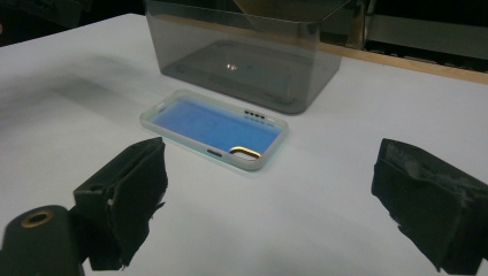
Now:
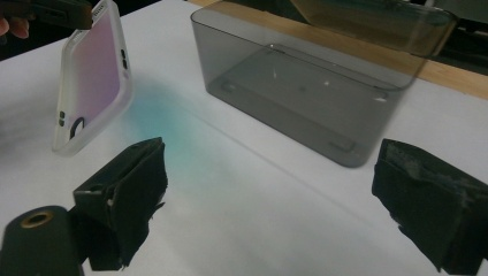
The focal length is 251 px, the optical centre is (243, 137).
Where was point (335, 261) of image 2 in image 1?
[280, 177]
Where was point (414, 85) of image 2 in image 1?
[343, 60]
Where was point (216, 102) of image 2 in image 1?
[171, 80]
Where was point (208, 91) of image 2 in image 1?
[163, 72]
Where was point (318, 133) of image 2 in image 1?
[260, 85]
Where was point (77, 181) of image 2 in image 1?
[25, 144]
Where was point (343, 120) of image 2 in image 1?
[277, 63]
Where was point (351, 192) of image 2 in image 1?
[293, 130]
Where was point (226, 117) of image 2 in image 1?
[180, 90]
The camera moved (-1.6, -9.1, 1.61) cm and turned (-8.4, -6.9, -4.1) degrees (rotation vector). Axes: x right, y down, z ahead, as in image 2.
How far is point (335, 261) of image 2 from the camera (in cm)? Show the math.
Same point in image 1: (280, 177)
Lens distortion: small
Corrected for the turn = (280, 177) rotated by (8.4, 6.9, 4.1) degrees = (309, 144)
Parallax in y = 144 - 261 = -117 px
Pixels from centre = 144 - 137 = 7 px
Depth = (focal length * move down - pixels from centre * move ahead) / parallax = (251 * (-9.1) - 7 * 1.61) / (-117) = (-2284.1 - 11.27) / (-117) = -2295.37 / (-117) = 19.6 cm
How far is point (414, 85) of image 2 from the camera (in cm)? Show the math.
Same point in image 1: (343, 60)
Lens distortion: small
Corrected for the turn = (343, 60) rotated by (8.4, 6.9, 4.1) degrees = (395, 21)
Parallax in y = 21 - 85 = -64 px
Pixels from centre = 21 - 137 = -116 px
Depth = (focal length * move down - pixels from centre * move ahead) / parallax = (251 * (-9.1) - (-116) * 1.61) / (-64) = (-2284.1 - (-186.76)) / (-64) = -2097.34 / (-64) = 32.8 cm
